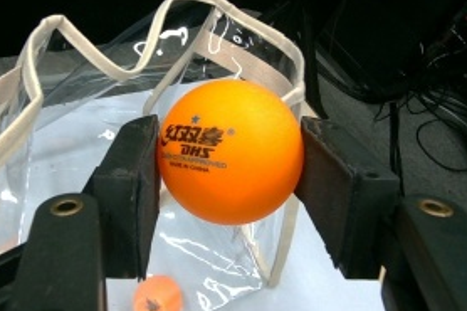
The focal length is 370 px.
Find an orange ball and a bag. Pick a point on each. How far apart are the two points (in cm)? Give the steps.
Orange ball: at (158, 295), depth ~ 28.7 cm
Bag: at (26, 137), depth ~ 17.8 cm
Offset across the image ~ 13.9 cm
Depth offset = 28.7 - 17.8 = 10.9 cm
Total distance = sqrt(offset across the image**2 + depth offset**2) = sqrt(13.9**2 + 10.9**2) = 17.7 cm
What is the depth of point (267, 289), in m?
0.34
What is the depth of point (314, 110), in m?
1.44
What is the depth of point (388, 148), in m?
1.42
